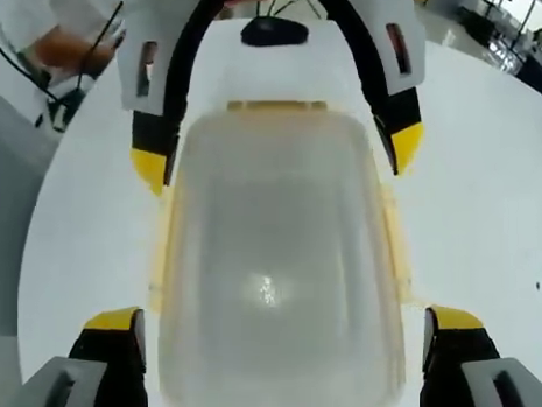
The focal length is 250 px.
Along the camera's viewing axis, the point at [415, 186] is 20.4 centimeters out.
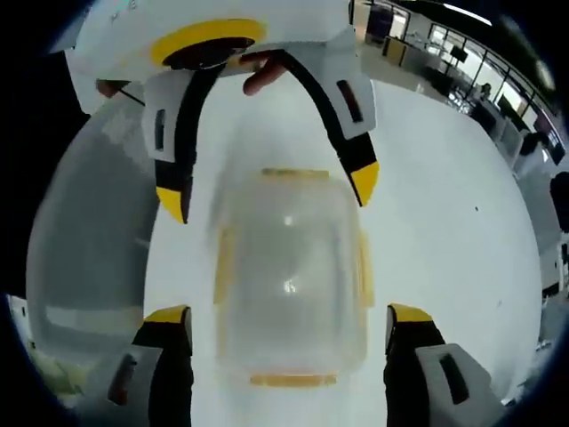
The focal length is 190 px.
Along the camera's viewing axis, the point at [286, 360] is 15.8 centimeters out.
